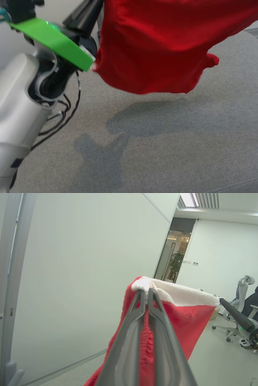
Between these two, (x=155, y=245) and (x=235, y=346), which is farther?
(x=235, y=346)

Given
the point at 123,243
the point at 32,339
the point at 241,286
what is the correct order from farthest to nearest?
1. the point at 241,286
2. the point at 123,243
3. the point at 32,339

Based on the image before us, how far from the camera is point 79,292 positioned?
2.402 ft

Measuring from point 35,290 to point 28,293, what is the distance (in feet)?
0.079

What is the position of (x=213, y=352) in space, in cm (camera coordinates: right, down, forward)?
(114.1, 85.3, 168.1)

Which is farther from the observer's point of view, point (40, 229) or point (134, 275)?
point (134, 275)

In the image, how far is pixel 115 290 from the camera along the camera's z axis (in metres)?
0.928

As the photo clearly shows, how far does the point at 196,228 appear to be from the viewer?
3.944 m

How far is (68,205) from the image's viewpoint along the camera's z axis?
55.2 centimetres

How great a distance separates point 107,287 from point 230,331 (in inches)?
103.17

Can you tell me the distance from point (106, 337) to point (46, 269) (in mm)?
656

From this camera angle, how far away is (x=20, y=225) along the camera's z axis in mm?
463

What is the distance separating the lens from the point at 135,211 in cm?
82.1

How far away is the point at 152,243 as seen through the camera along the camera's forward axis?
1.053m

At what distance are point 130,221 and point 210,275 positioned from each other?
3.658 m

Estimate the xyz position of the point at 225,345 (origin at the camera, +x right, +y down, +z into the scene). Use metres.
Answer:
(1.521, 0.892, 1.940)

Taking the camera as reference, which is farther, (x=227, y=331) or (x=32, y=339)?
(x=227, y=331)

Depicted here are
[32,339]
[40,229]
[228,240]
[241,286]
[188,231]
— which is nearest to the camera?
[40,229]

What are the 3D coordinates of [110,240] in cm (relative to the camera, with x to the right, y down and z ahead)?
(-10.4, -28.6, 75.9)

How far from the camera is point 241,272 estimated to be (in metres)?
3.130

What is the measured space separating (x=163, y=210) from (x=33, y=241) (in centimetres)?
96.4

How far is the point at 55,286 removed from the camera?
0.630m

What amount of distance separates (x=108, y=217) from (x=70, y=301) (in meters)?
0.487
